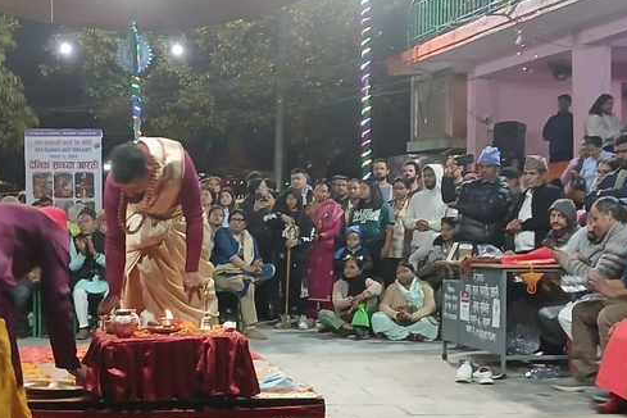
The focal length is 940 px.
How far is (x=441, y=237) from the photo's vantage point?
9.82m

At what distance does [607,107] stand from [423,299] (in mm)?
4069

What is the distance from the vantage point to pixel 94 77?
79.6ft

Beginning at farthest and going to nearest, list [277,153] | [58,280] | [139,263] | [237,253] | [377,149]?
[377,149], [277,153], [237,253], [139,263], [58,280]

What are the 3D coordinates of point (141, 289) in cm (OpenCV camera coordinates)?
(-93, 43, 505)

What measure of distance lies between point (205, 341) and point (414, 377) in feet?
12.0

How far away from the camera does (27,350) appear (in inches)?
244

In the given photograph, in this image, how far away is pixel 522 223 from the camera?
9.11 meters

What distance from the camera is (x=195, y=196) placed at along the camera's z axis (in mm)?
4997

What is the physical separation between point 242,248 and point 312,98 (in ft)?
34.6

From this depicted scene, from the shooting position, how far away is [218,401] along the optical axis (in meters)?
4.37

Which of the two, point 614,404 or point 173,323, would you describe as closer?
point 173,323

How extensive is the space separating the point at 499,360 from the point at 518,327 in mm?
600

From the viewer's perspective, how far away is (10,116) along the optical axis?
74.6 feet

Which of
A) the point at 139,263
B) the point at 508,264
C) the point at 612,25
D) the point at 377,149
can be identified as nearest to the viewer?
the point at 139,263

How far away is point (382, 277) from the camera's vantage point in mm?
10621

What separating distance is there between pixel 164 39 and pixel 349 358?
15.3 meters

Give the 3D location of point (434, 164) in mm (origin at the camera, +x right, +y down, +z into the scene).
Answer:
(1440, -528, 11421)

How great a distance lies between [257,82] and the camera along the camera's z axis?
21.6 m

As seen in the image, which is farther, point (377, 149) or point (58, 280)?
point (377, 149)

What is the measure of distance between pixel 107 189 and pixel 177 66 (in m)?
17.8

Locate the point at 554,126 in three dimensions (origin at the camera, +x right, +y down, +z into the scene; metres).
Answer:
(3.46, -1.18, 13.79)

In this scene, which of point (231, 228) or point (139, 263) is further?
point (231, 228)
